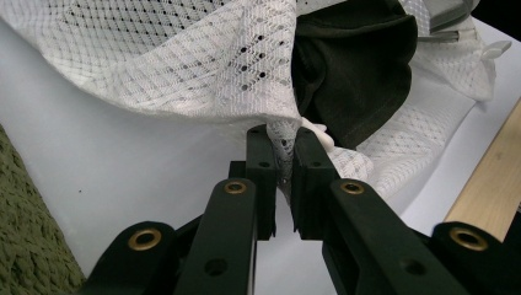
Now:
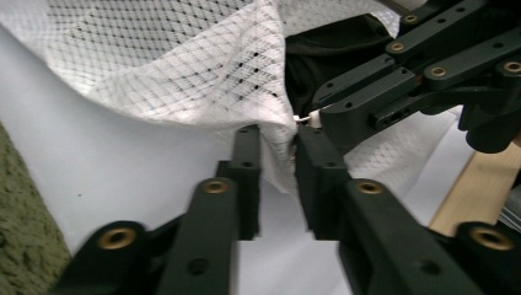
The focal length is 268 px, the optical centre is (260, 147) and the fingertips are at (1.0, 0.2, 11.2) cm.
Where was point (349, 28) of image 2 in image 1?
[364, 7]
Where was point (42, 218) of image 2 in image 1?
[38, 219]
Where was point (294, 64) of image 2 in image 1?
[304, 47]
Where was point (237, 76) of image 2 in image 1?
[240, 63]
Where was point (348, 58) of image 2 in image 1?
[364, 39]
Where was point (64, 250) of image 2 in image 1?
[65, 251]
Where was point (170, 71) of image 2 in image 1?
[171, 61]
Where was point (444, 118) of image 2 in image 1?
[464, 101]
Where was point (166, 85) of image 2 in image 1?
[166, 75]
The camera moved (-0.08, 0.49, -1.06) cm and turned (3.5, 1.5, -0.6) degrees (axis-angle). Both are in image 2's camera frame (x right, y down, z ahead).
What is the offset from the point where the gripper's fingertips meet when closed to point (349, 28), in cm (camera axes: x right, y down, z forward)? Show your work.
In image 1: (364, 7)
Lens distortion: small
With the camera's turn undone = (364, 7) rotated by (-3.5, -1.5, 0.6) degrees = (354, 29)
Shift in x = 354 - 349 = 5 px, too small to triangulate
Estimated depth ≈ 19.1 cm
Right of the camera = (x - centre x) · depth / focal length = (349 - 260) · 19.1 / 268 = 6.3 cm
Down from the camera = (y - centre y) · depth / focal length = (28 - 147) · 19.1 / 268 = -8.5 cm
From the fingertips = (right, down, depth) - fingertips = (6.3, -8.5, 19.1) - (1.0, 0.2, 11.2) = (5.3, -8.7, 7.9) cm
Is that point where the fingertips would close? no
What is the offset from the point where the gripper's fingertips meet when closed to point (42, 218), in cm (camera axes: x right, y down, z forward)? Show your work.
In image 1: (38, 219)
Lens distortion: small
With the camera's turn undone = (38, 219) rotated by (-3.5, -1.5, 0.6) degrees = (21, 236)
Shift in x = 21 - 42 = -21 px
Pixels from centre = 21 - 260 = -239 px
Depth = (focal length · move right - pixels from centre · move ahead) / shift = (268 · (-0.08) - (-239) · (-1.06)) / (-21) = (-21.44 - 253.34) / (-21) = -274.78 / (-21) = 13.1 cm
Right of the camera = (x - centre x) · depth / focal length = (42 - 260) · 13.1 / 268 = -10.7 cm
Down from the camera = (y - centre y) · depth / focal length = (218 - 147) · 13.1 / 268 = 3.5 cm
From the fingertips = (right, down, depth) - fingertips = (-10.7, 3.5, 13.1) - (1.0, 0.2, 11.2) = (-11.7, 3.3, 1.9) cm
Is that point where the fingertips would close? no
